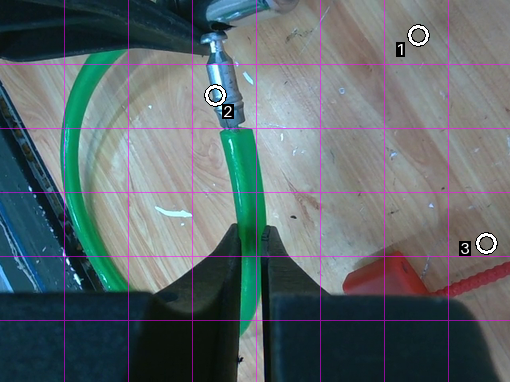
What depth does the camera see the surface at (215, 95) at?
0.121 m.
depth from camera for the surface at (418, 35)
0.145 m.
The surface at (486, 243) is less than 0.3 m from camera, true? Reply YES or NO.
YES.
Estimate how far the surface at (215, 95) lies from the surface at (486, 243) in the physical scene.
0.132 m.
